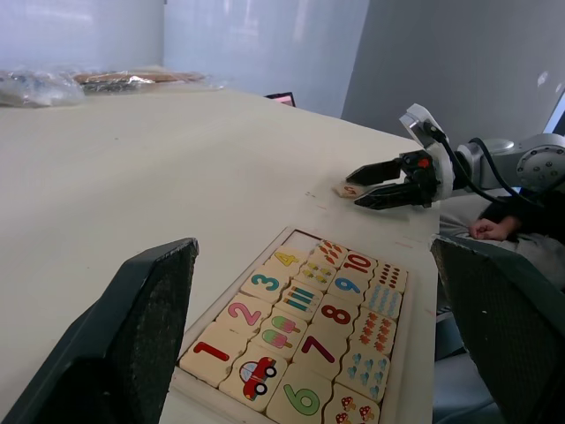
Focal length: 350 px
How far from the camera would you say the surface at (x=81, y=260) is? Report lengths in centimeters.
It's 25.4 centimeters away.
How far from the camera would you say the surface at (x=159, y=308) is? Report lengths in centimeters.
It's 7.2 centimeters away.
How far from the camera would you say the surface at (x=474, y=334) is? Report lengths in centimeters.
It's 8.1 centimeters away.
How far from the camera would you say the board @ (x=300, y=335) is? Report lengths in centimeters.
It's 22.9 centimeters away.
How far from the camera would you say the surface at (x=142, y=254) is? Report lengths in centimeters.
It's 7.9 centimeters away.
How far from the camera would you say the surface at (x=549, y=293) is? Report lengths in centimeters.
It's 6.6 centimeters away.
